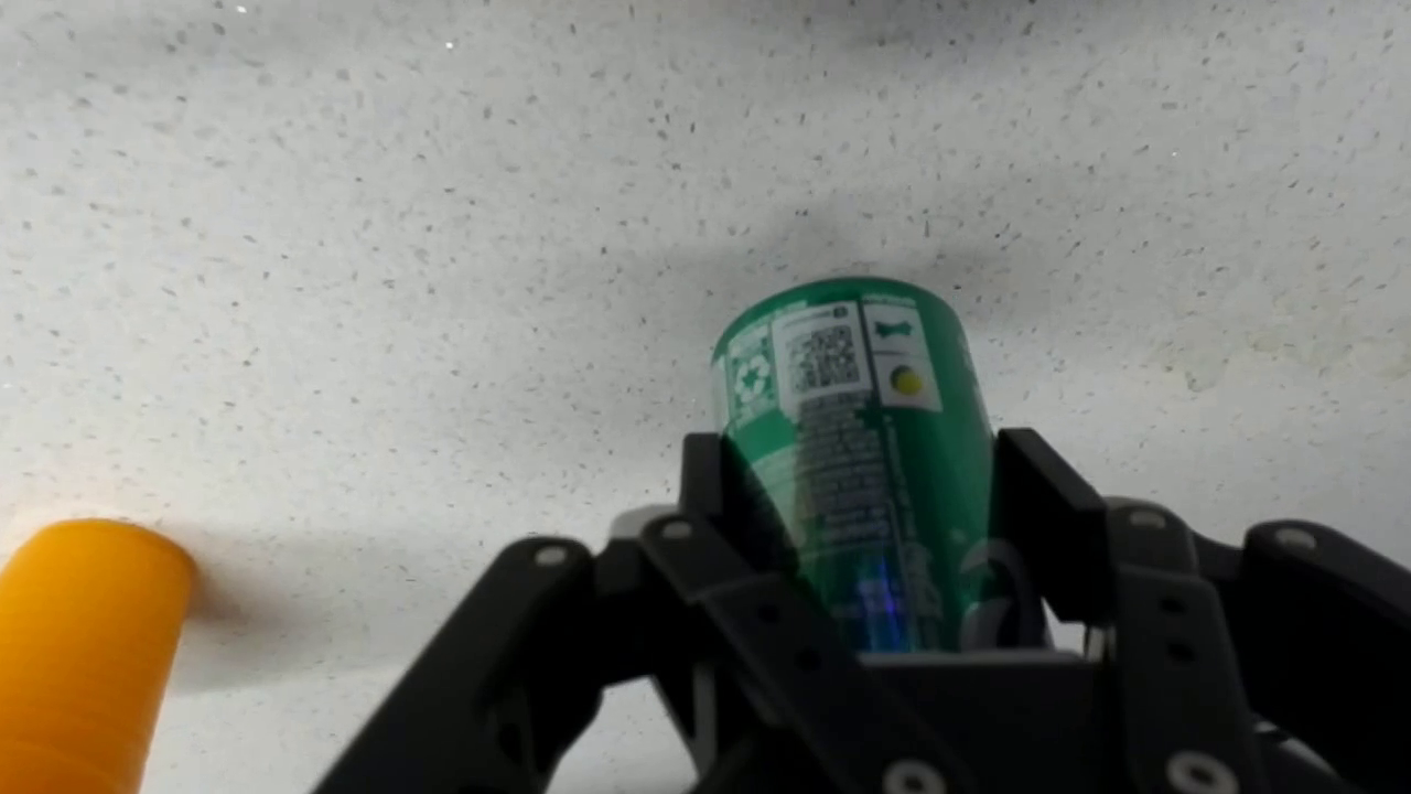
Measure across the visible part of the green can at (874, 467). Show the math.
Physical span ≈ 4.6 cm
Edge pixels: (758, 500), (992, 435)
Span in the image = √((992 − 758)² + (500 − 435)²) = 243 px
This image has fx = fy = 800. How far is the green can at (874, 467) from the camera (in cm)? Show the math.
Depth = focal length × physical span ÷ span in the image = 800 × 4.6 ÷ 243 = 15.1 cm
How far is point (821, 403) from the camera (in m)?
0.148
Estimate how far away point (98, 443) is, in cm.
27.0
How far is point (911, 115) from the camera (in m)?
0.223
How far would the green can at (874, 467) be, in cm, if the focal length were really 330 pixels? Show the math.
Depth = focal length × physical span ÷ span in the image = 330 × 4.6 ÷ 243 = 6.2 cm
